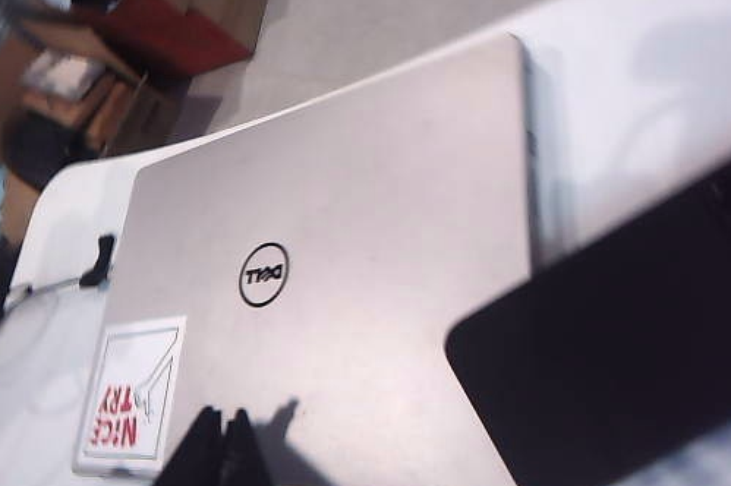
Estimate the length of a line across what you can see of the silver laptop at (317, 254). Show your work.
Physical span ≈ 22.6 cm
Endpoints: (309, 485), (324, 99)
Span in the image = sqrt((324 - 309)^2 + (485 - 99)^2) = 386 px
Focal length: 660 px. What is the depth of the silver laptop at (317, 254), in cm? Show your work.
Depth = focal length * physical span / span in the image = 660 * 22.6 / 386 = 38.6 cm
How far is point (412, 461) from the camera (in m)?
0.291
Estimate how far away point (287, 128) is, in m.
0.443
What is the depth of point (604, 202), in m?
0.302
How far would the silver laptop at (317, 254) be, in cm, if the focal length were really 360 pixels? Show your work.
Depth = focal length * physical span / span in the image = 360 * 22.6 / 386 = 21.1 cm
